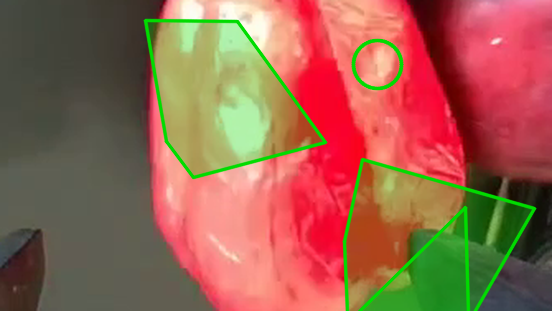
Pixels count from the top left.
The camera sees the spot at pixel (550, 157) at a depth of 15.4 cm.
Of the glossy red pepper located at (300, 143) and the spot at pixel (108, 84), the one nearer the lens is the glossy red pepper located at (300, 143).
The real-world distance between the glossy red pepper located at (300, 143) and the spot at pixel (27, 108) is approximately 9.1 cm.
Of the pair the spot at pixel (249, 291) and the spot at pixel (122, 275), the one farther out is the spot at pixel (122, 275).
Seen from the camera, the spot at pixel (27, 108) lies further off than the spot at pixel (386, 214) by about 2.7 cm.
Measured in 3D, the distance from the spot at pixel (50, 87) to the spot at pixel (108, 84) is 1.7 cm.
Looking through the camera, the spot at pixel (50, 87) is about 15.4 cm away.
